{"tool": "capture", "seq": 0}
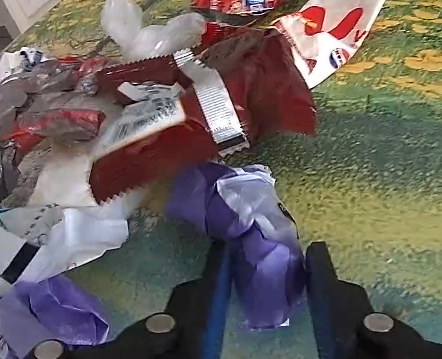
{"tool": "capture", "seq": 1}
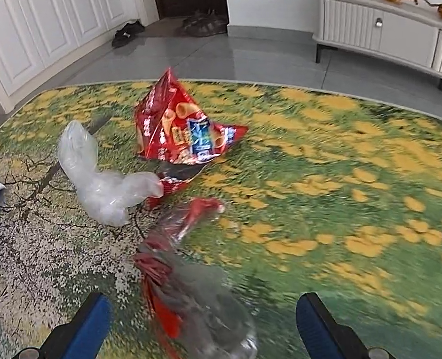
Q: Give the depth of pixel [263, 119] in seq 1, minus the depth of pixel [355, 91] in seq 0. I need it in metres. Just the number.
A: 0.077
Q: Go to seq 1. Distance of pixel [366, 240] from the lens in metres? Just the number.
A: 0.159
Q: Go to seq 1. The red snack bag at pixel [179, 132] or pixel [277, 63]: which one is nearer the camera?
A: red snack bag at pixel [179, 132]
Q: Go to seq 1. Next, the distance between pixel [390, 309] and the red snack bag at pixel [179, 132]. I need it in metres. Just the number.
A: 0.174
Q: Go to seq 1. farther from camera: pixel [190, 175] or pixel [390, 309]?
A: pixel [190, 175]
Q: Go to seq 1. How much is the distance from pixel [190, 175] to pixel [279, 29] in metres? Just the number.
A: 1.765
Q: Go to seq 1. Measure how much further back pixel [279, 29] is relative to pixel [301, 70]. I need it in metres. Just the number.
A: 0.280
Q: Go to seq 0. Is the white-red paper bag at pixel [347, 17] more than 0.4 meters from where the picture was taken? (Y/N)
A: N.
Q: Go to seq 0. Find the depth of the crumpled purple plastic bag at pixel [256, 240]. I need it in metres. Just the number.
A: 0.111
